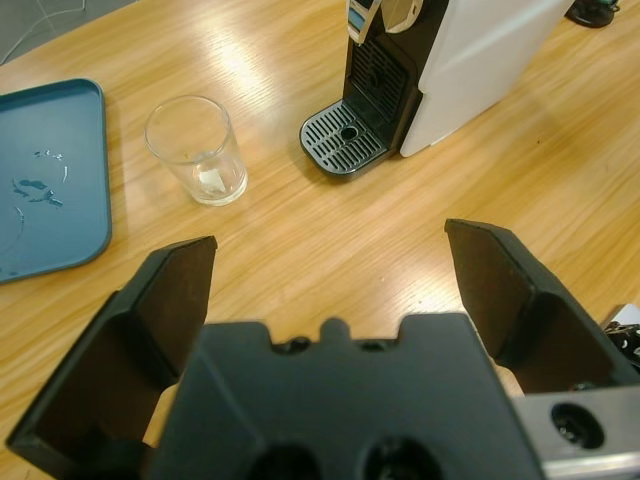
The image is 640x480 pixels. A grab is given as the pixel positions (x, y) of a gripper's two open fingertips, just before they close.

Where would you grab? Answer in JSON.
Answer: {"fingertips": [[150, 163], [239, 125]]}

